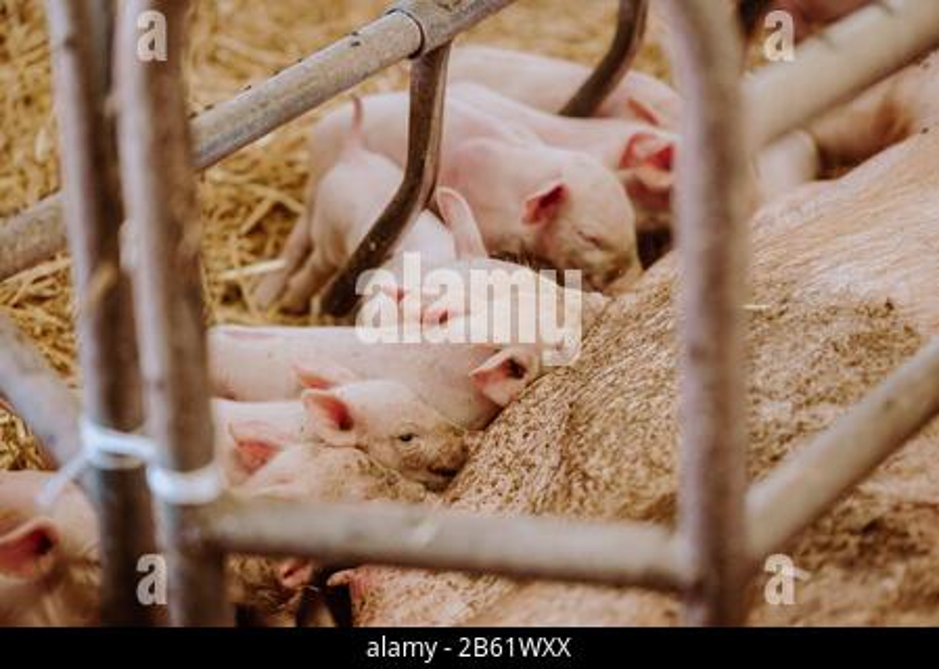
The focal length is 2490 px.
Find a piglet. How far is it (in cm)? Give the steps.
Location: (507, 182)
Opposite edges: (327, 116), (632, 237)
Span in the image = √((632 − 327)² + (237 − 116)²) = 328 px
Real span ≈ 32.9 cm
Depth = focal length × real span ÷ span in the image = 2490 × 32.9 ÷ 328 = 249.8 cm
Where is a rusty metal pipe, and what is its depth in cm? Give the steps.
Location: (452, 542)
Opposite edges: (205, 521), (682, 559)
Span in the image = √((682 − 205)² + (559 − 521)²) = 479 px
Real span ≈ 30.1 cm
Depth = focal length × real span ÷ span in the image = 2490 × 30.1 ÷ 479 = 156.5 cm
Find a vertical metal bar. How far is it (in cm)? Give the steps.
Location: (410, 182)
Opposite edges: (344, 314), (448, 42)
Span in the image = √((448 − 344)² + (314 − 42)²) = 291 px
Real span ≈ 27.0 cm
Depth = focal length × real span ÷ span in the image = 2490 × 27.0 ÷ 291 = 231.0 cm
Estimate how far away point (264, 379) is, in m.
2.22
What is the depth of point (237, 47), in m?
3.08
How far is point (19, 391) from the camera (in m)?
1.68
